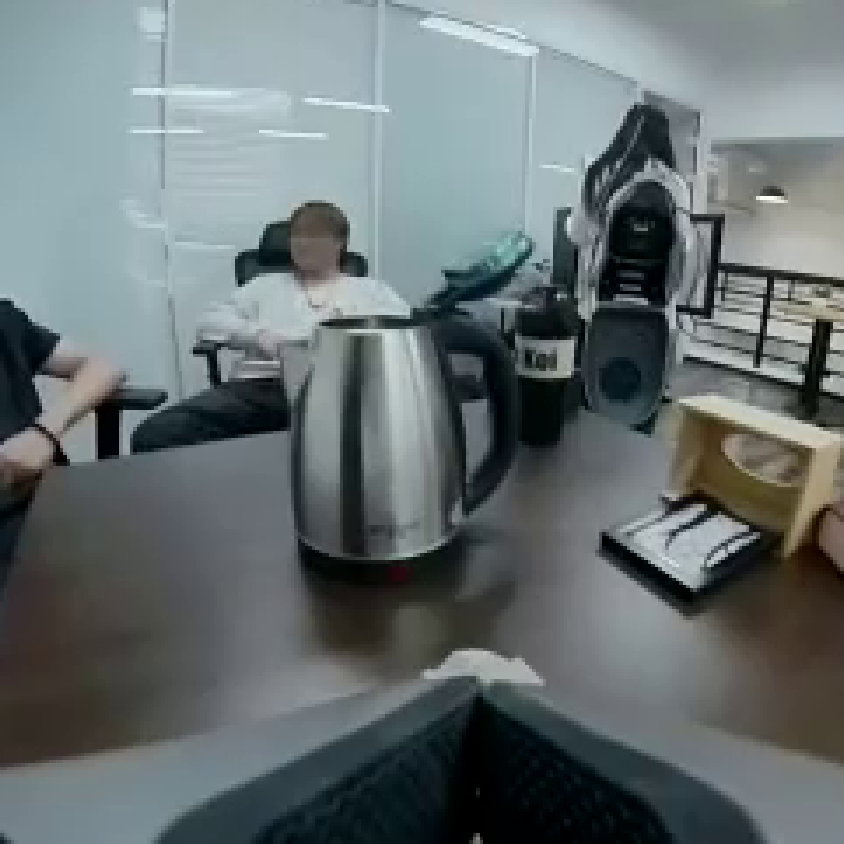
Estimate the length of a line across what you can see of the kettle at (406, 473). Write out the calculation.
Actual size ≈ 19.4 cm
Endpoints: (406, 316), (406, 562)
Size in the image = 562 - 316 = 246 px
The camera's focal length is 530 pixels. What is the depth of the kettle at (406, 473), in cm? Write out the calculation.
Depth = focal length × actual size / size in the image = 530 × 19.4 / 246 = 41.8 cm
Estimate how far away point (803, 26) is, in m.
3.293
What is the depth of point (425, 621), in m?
0.383
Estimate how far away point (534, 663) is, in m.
0.347
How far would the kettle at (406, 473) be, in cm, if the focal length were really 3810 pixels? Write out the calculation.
Depth = focal length × actual size / size in the image = 3810 × 19.4 / 246 = 300.5 cm
